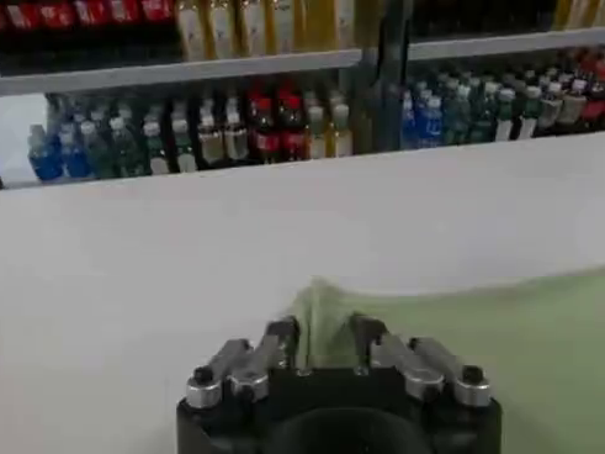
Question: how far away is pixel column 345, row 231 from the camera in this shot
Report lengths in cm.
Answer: 31.0 cm, roughly.

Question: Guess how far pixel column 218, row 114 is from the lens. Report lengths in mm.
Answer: The depth is 1117 mm.

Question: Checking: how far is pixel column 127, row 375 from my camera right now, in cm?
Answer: 21.5 cm, roughly.

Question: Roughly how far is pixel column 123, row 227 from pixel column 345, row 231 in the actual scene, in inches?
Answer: Approximately 7.0 in.

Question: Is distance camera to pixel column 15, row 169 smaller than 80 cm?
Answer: no

